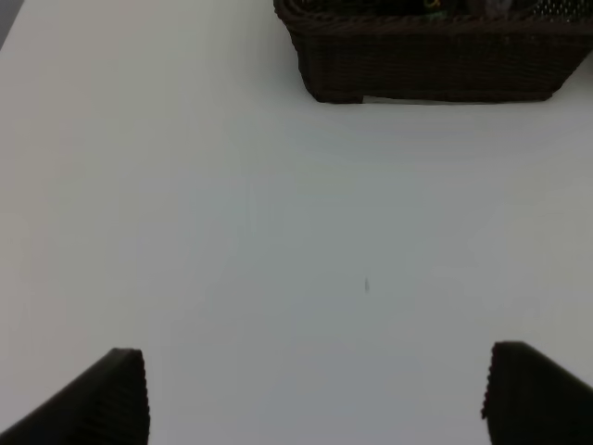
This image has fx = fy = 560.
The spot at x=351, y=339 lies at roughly 400 millimetres from the camera.
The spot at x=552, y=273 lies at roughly 438 millimetres from the camera.
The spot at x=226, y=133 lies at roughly 521 millimetres from the camera.
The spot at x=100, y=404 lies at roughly 98 millimetres from the camera.
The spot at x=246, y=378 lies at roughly 380 millimetres from the camera.
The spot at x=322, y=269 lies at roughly 434 millimetres from the camera.
